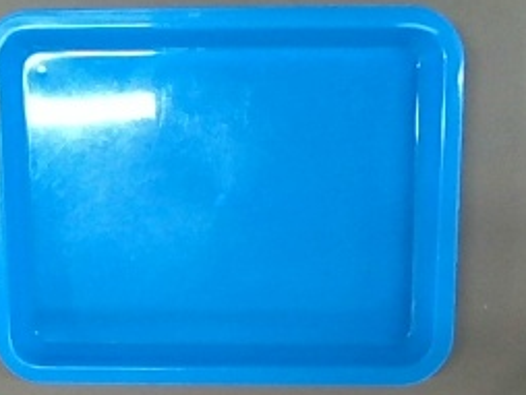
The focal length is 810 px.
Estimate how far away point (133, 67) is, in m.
0.576
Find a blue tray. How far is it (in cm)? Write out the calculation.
Position in the image: (224, 185)
Endpoints: (221, 9), (221, 383)
Span in pixels = 383 − 9 = 374 px
Actual span ≈ 26.1 cm
Depth = focal length × actual span ÷ span in pixels = 810 × 26.1 ÷ 374 = 56.5 cm
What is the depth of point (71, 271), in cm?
60.1
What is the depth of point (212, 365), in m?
0.584
